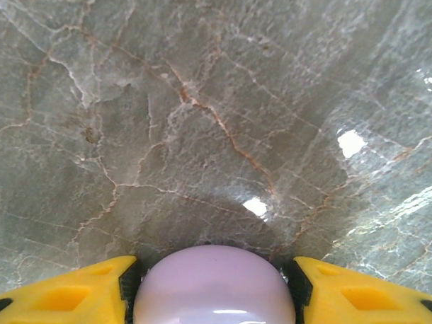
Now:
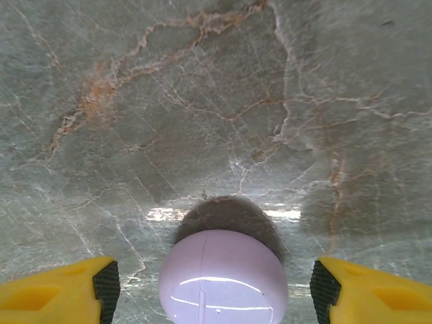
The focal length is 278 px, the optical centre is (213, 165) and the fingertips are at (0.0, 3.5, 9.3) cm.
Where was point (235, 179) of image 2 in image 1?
[99, 176]
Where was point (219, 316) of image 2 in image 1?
out of view
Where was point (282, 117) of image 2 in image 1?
[66, 75]
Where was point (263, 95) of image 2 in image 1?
[25, 68]
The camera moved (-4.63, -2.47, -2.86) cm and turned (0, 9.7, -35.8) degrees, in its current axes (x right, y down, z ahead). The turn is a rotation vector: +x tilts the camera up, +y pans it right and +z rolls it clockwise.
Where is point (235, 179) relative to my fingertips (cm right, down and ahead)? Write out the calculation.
In image 1: (99, 176)
Lens distortion: small
Without the rotation = (99, 176) rotated by (0, -9.7, 35.8) degrees = (59, 87)
Parallax in x = 59 - 235 = -176 px
Pixels from centre = 59 - 213 = -154 px
Depth = (focal length · move right - pixels from centre · move ahead) / parallax = (278 · (-4.63) - (-154) · (-2.86)) / (-176) = (-1287.14 - 440.44) / (-176) = -1727.58 / (-176) = 9.8 cm
Right of the camera = (x - centre x) · depth / focal length = (235 - 213) · 9.8 / 278 = 0.8 cm
Down from the camera = (y - centre y) · depth / focal length = (179 - 165) · 9.8 / 278 = 0.5 cm
Offset = (right, down, depth) - fingertips = (0.8, 0.5, 9.8) - (0.0, 3.5, 9.3) = (0.8, -3.0, 0.5) cm
Between the fingers? no
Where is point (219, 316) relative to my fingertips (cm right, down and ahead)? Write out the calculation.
In image 1: out of view, so can't triangulate
Estimated depth ≈ 9.4 cm
Right of the camera = (x - centre x) · depth / focal length = (219 - 213) · 9.4 / 278 = 0.2 cm
Down from the camera = (y - centre y) · depth / focal length = (316 - 165) · 9.4 / 278 = 5.1 cm
Offset = (right, down, depth) - fingertips = (0.2, 5.1, 9.4) - (0.0, 3.5, 9.3) = (0.2, 1.6, 0.1) cm
Between the fingers? maybe
